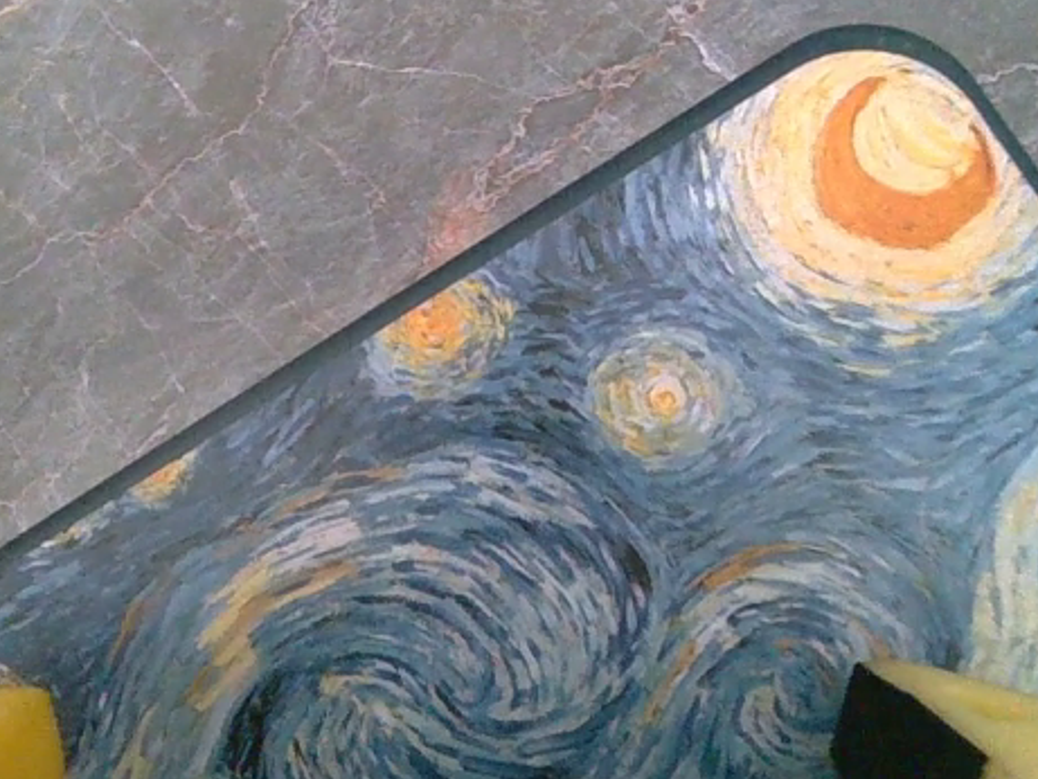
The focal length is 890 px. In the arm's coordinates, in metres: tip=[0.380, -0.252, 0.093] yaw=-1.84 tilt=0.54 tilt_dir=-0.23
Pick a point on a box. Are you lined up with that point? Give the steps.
Box: pixel (627, 516)
Spot straight below the gripper: (447, 696)
Gap right in the picture ≈ 0.021 m
Gap up in the picture ≈ 0.019 m
Picture right, in the arm's axes = (cos(yaw), sin(yaw)) = (cos(-1.84), sin(-1.84)) = (-0.266, -0.964)
Picture up, in the arm's axes = (-sin(yaw), cos(yaw)) = (0.964, -0.266)
Move = gap right × picture right + gap up × picture up = 0.021 × (-0.266, -0.964) + 0.019 × (0.964, -0.266) = (0.013, -0.025) m
Goal = tip + move = (0.380, -0.252) + (0.013, -0.025) = (0.393, -0.277) m
Distance to move = √(0.013² + (-0.025)²) = 0.028 m
Lined up (within 0.02 m)? 0.028 ≥ 0.02, so no
